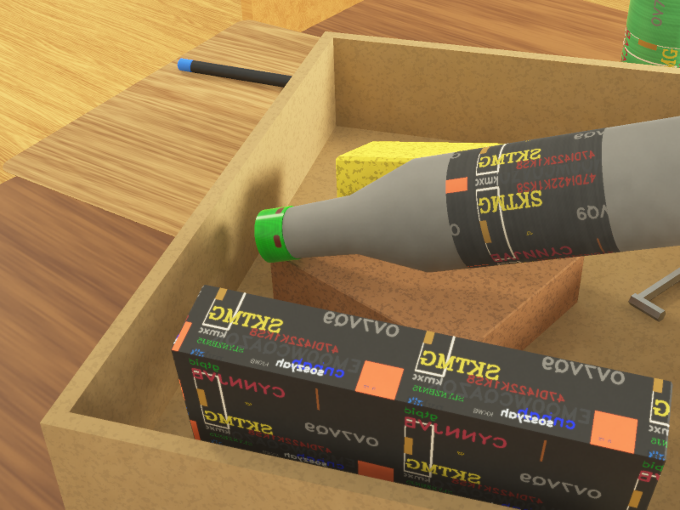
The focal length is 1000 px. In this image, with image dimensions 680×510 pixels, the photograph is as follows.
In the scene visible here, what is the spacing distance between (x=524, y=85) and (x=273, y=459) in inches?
15.24

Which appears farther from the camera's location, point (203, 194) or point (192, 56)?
point (192, 56)

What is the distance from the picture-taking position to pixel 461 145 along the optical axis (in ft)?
1.97

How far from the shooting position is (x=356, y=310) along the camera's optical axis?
54.0 cm

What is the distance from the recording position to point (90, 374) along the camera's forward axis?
444mm

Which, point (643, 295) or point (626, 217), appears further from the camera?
point (643, 295)

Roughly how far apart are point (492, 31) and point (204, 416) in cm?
57.7

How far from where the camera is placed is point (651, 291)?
583mm

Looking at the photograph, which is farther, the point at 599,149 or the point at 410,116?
the point at 410,116

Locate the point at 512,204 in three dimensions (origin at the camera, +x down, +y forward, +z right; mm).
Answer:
(-24, 471, 81)

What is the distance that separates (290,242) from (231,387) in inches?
6.14

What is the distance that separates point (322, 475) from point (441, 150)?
254mm

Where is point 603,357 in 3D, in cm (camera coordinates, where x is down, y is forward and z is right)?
(5.6, 54.8, 14.5)

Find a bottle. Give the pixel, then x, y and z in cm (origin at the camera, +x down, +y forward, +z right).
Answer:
(500, 204), at (-2.4, 47.3, 7.6)

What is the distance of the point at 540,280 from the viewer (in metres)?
0.54

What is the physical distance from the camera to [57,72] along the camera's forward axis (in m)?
2.38

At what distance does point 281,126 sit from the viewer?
0.64 meters

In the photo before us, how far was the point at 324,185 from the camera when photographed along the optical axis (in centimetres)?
69.3
